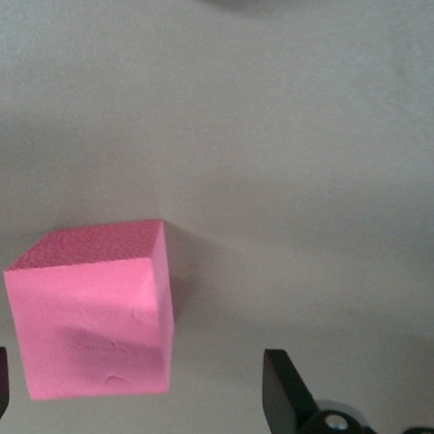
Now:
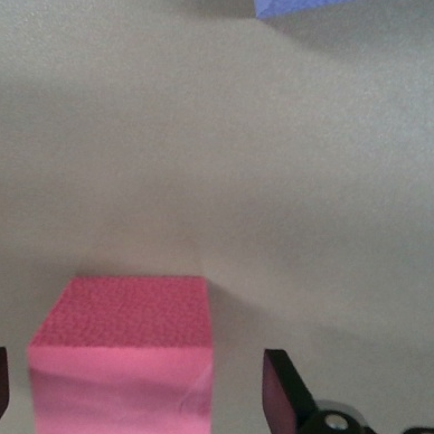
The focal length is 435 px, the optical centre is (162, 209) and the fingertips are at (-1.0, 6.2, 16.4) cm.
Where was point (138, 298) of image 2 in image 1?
[101, 236]
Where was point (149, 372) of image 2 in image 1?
[103, 283]
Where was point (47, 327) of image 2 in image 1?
[22, 259]
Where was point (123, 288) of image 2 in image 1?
[91, 231]
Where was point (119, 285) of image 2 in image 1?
[88, 231]
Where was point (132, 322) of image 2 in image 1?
[91, 250]
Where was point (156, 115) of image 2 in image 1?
[103, 82]
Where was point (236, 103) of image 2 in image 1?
[169, 64]
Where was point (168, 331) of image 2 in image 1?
[118, 252]
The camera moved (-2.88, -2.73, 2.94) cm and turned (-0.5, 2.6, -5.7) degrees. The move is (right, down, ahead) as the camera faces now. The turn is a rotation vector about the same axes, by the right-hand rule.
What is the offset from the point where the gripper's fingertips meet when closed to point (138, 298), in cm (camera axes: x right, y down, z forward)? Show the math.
Match in image 1: (101, 236)
Lens distortion: small
With the camera's turn undone = (101, 236) rotated by (0.5, -2.6, 5.7) degrees = (79, 225)
Parallax in y = 225 - 298 = -73 px
Pixels from centre = 225 - 209 = 16 px
Depth = (focal length * move down - pixels from centre * move ahead) / parallax = (435 * (-2.73) - 16 * 2.94) / (-73) = (-1187.55 - 47.04) / (-73) = -1234.59 / (-73) = 16.9 cm
Right of the camera = (x - centre x) * depth / focal length = (138 - 162) * 16.9 / 435 = -0.9 cm
Down from the camera = (y - centre y) * depth / focal length = (298 - 209) * 16.9 / 435 = 3.5 cm
Offset = (right, down, depth) - fingertips = (-0.9, 3.5, 16.9) - (-1.0, 6.2, 16.4) = (0.1, -2.7, 0.5) cm
Is that point where the fingertips would close? no
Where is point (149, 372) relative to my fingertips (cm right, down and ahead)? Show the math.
Match in image 1: (103, 283)
Lens distortion: small
With the camera's turn undone = (103, 283) rotated by (0.5, -2.6, 5.7) degrees = (76, 272)
Parallax in y = 272 - 372 = -100 px
Pixels from centre = 272 - 209 = 63 px
Depth = (focal length * move down - pixels from centre * move ahead) / parallax = (435 * (-2.73) - 63 * 2.94) / (-100) = (-1187.55 - 185.22) / (-100) = -1372.77 / (-100) = 13.7 cm
Right of the camera = (x - centre x) * depth / focal length = (149 - 162) * 13.7 / 435 = -0.4 cm
Down from the camera = (y - centre y) * depth / focal length = (372 - 209) * 13.7 / 435 = 5.1 cm
Offset = (right, down, depth) - fingertips = (-0.4, 5.1, 13.7) - (-1.0, 6.2, 16.4) = (0.6, -1.1, -2.7) cm
Is that point where the fingertips would close? maybe
